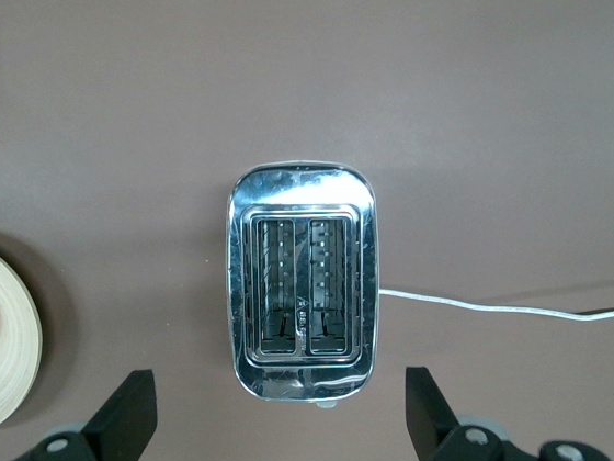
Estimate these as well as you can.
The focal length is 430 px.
Tell me the distance between the camera and the spot at 440,147. Report lengths in inches. Format: JSON
=> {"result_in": 23.4}
Estimate the distance that separates the spot at 440,147 and the spot at 251,78. Report lengths in inches. Format: JSON
=> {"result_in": 11.1}
please estimate depth for the spot at 363,431
Report lengths in inches. Format: JSON
=> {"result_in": 25.0}
Tell me the distance between the camera and the spot at 497,22. Report lengths in inches. Format: JSON
=> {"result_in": 22.8}
